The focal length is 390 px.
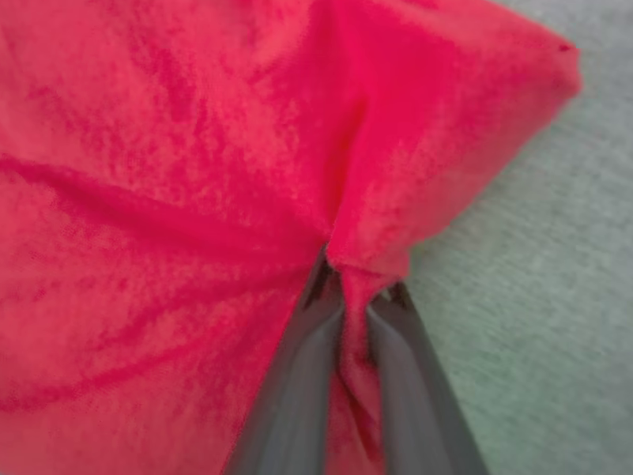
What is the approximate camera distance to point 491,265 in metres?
0.093

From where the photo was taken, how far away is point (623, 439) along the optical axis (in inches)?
3.70

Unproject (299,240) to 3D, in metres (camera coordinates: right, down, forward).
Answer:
(-0.004, 0.001, 0.097)

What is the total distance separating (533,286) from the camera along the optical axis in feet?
0.299

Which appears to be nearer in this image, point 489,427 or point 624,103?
point 624,103

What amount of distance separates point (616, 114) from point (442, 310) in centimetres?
6.1

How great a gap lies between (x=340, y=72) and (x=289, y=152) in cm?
2.2

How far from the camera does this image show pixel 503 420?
3.96 inches

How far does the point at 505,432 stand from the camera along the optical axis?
10.1 cm

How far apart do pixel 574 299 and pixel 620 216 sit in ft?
0.073

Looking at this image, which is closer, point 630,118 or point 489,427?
point 630,118

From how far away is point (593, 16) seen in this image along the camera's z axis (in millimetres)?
78

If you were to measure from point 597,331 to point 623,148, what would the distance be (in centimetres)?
4.4

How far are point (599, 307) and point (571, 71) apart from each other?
5.6cm

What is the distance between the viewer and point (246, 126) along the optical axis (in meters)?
0.095

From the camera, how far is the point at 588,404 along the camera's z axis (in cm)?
9.4

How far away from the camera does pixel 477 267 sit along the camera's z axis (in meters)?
0.093

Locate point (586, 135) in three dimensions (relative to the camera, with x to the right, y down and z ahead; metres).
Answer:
(0.062, -0.023, 0.083)

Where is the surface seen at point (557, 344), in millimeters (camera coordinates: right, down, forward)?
(60, 27, 93)

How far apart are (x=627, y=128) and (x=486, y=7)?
42mm
